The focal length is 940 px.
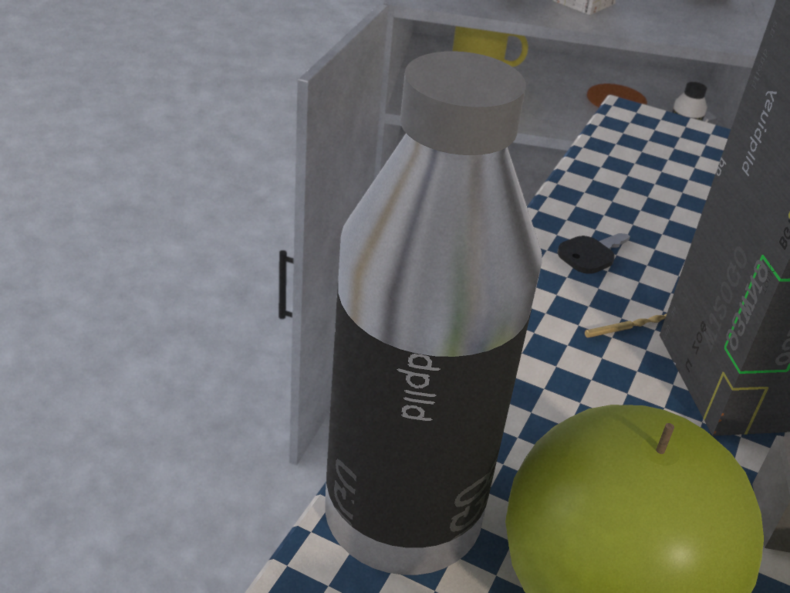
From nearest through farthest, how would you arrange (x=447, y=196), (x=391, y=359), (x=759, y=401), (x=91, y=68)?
1. (x=447, y=196)
2. (x=391, y=359)
3. (x=759, y=401)
4. (x=91, y=68)

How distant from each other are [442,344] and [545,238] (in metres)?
0.24

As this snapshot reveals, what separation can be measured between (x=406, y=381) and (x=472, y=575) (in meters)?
0.09

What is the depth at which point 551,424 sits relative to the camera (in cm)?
37.4

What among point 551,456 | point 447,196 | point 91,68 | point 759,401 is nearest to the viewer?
point 447,196

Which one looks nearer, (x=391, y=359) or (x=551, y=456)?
(x=391, y=359)

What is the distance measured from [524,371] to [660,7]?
1.17 meters

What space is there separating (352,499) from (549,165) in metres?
1.46

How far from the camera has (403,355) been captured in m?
0.25

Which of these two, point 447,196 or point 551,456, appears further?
point 551,456

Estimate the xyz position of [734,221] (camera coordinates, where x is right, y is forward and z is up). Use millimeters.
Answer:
(128, 355, 28)

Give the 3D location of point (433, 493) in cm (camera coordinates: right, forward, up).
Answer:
(1.2, 28.8, -6.0)

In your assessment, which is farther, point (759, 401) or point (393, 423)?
point (759, 401)

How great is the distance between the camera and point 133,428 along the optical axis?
1605mm

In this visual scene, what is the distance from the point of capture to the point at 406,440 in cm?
27.3

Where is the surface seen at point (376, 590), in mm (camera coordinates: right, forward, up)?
(-6, 309, -96)

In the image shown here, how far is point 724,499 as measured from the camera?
0.869ft

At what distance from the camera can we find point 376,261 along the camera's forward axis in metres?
0.24

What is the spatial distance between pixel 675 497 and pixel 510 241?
3.39 inches

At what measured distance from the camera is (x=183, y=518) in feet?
4.82

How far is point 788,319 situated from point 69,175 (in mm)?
2073

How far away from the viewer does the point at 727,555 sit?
26.0cm

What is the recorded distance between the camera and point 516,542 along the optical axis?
28.3 cm
